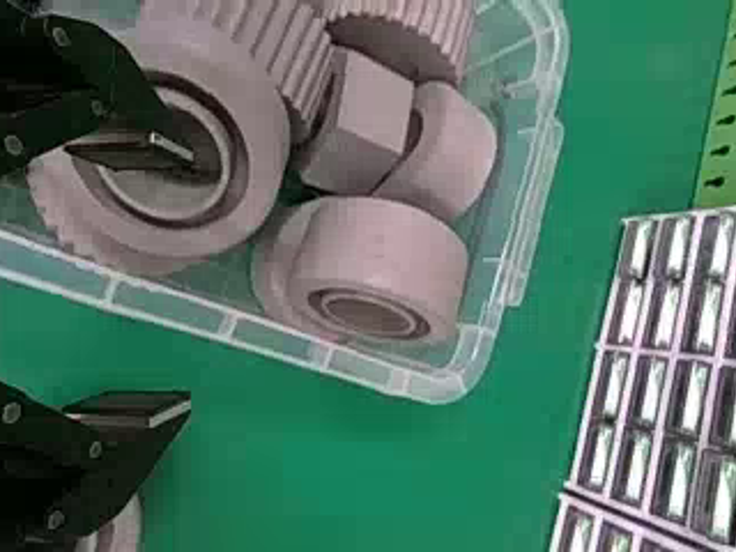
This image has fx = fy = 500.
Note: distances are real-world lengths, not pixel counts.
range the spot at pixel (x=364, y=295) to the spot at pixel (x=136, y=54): 144 mm
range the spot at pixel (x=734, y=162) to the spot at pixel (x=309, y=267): 683 mm
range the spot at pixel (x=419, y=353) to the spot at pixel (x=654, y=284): 365 mm
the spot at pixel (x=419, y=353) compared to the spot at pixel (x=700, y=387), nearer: the spot at pixel (x=419, y=353)
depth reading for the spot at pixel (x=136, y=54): 199 mm
